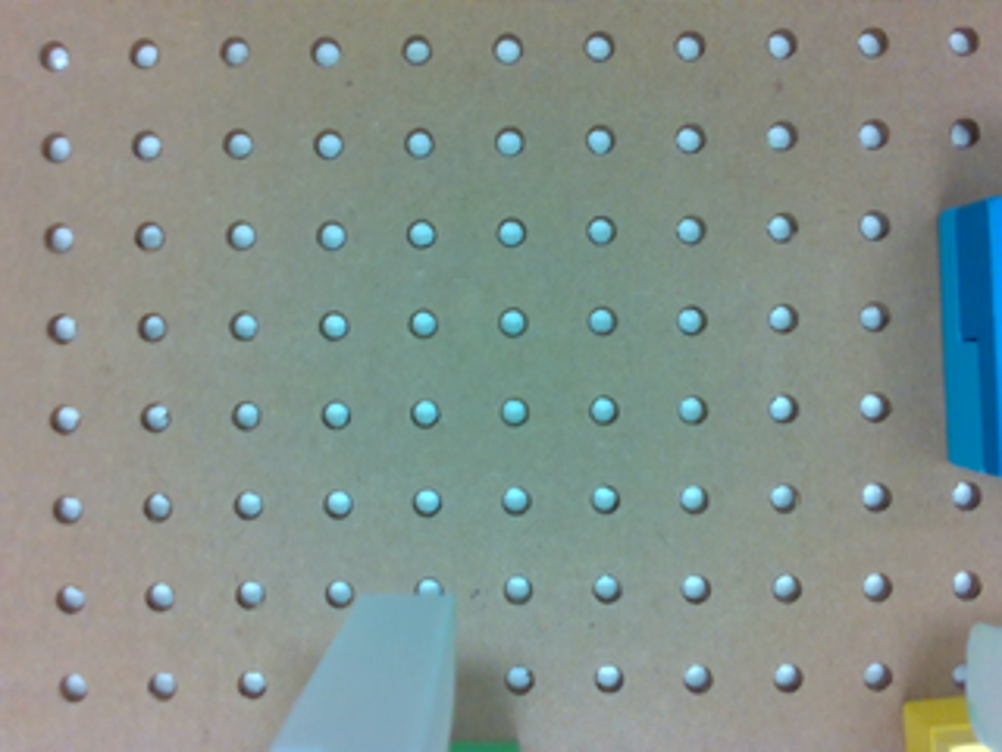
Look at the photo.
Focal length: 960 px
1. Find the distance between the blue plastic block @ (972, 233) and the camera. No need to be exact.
roughly 25 centimeters
